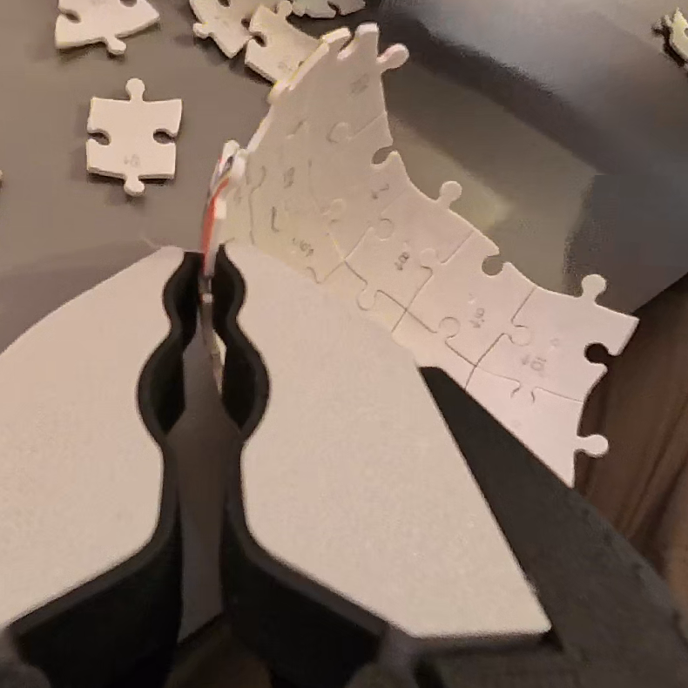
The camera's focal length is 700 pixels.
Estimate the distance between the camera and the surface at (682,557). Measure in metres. 0.319m.
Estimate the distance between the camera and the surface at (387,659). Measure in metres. 0.066m.
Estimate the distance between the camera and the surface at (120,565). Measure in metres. 0.067m.
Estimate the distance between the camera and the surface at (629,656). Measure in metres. 0.069m.
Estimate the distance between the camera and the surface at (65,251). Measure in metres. 0.174m.
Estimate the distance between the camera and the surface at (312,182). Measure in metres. 0.170m.
